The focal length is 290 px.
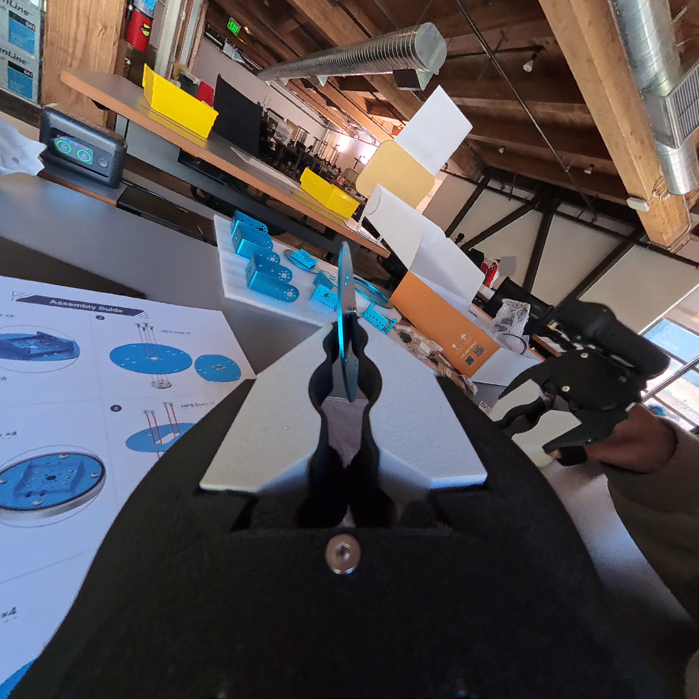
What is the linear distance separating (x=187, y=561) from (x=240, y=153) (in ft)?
5.66

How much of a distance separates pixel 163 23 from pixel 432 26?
367.9 cm

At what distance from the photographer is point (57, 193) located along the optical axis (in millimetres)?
312

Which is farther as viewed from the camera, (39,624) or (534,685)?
(39,624)

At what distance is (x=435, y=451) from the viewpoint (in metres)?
0.07

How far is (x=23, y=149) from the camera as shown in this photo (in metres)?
0.28

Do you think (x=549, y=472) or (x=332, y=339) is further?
(x=549, y=472)

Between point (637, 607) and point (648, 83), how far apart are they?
3881 mm

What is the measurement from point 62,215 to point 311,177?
4.875ft

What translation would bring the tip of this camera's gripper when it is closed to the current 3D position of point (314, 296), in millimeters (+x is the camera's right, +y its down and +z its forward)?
(-55, -69, 307)

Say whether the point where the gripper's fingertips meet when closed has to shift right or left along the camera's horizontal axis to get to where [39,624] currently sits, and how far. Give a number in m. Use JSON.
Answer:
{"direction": "left", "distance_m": 0.106}

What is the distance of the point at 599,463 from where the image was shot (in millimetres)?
317

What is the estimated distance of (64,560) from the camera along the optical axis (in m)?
0.12

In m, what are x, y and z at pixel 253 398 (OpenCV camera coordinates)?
(-0.028, 0.015, 0.087)

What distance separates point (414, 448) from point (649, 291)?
23.152 feet

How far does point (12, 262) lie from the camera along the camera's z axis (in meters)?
0.21

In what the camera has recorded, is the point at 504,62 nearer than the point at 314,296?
No

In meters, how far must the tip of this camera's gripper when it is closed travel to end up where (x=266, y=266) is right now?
0.30

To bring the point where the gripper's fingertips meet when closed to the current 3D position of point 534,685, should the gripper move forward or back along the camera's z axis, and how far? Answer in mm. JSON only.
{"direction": "back", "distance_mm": 115}

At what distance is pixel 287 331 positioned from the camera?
345mm

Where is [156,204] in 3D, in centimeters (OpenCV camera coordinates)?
(-28.2, -21.2, 42.8)

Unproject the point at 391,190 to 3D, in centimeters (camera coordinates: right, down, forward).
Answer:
(18.8, -71.7, 132.6)

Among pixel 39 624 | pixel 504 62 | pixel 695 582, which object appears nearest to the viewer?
pixel 39 624

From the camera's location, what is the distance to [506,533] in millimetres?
56

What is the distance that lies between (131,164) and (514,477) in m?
3.41

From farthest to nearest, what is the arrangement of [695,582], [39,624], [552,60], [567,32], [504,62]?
1. [504,62]
2. [552,60]
3. [567,32]
4. [695,582]
5. [39,624]

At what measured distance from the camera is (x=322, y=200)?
152.0 cm
